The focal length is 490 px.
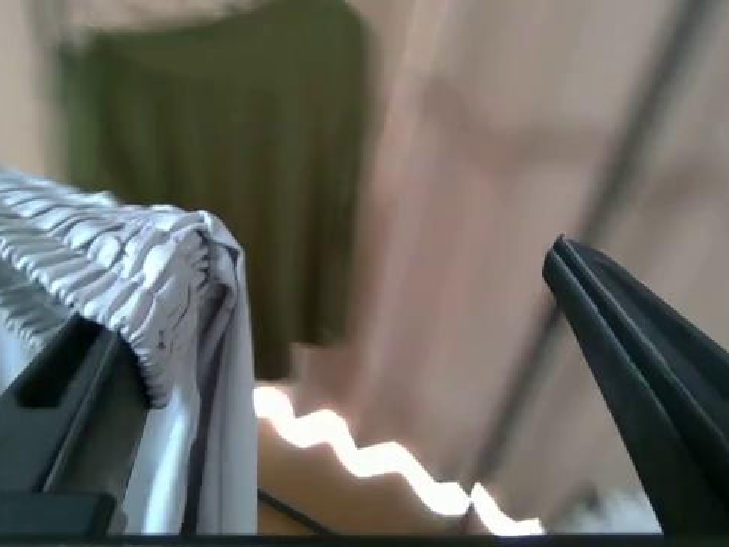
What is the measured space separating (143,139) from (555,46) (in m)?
0.53

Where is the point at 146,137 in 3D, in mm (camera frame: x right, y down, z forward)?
(-249, -155, 547)

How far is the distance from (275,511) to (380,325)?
17.10 inches

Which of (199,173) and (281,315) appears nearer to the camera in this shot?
(199,173)

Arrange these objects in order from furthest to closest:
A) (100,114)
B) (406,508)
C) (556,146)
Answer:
(406,508) > (556,146) > (100,114)

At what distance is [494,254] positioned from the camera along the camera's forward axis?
847mm

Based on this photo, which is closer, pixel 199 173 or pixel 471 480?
pixel 199 173

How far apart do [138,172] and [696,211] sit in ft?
2.44

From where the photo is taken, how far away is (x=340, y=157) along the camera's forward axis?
2.704ft

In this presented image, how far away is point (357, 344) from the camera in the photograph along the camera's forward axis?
105.6cm

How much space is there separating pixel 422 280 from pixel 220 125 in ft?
1.51

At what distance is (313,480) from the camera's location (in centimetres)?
103.1

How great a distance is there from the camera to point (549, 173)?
74.8cm

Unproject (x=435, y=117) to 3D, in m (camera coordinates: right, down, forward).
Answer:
(0.106, -0.234, 0.749)

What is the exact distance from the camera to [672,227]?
735mm

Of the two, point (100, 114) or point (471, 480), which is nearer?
point (100, 114)

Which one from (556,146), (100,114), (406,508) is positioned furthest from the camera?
(406,508)

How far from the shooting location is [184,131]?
58.2 centimetres

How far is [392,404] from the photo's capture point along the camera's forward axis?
3.672 feet

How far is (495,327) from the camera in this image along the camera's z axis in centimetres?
92.7

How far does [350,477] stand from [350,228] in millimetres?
543

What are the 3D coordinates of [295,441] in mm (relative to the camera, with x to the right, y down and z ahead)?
(-156, 380, 1105)

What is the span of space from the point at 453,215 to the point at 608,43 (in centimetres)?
31.6
